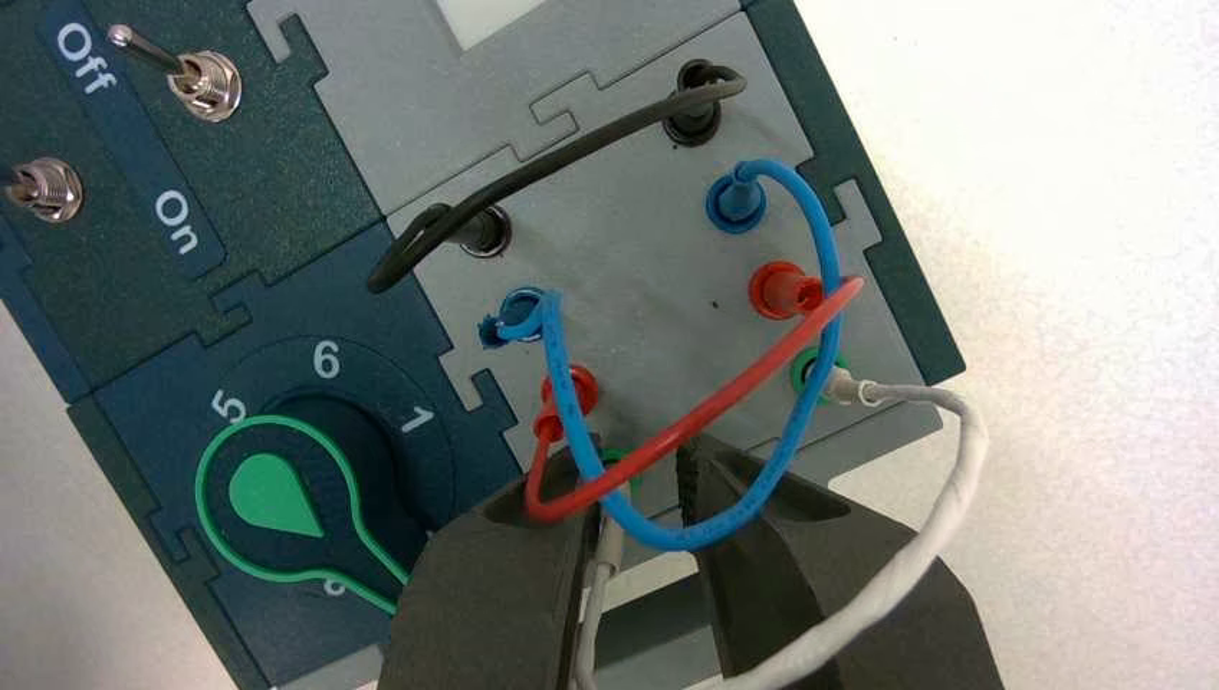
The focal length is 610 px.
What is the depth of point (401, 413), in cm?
16.2
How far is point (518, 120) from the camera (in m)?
0.149
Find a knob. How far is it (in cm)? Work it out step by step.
Position in the image: (296, 495)
Edge pixels: (201, 462), (413, 518)
Apparent size = √((413 − 201)² + (518 − 462)²) = 219 px
Actual size ≈ 5.2 cm
Distance from the camera = focal length × actual size ÷ apparent size = 610 × 5.2 ÷ 219 = 14.5 cm
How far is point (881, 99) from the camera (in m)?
0.219
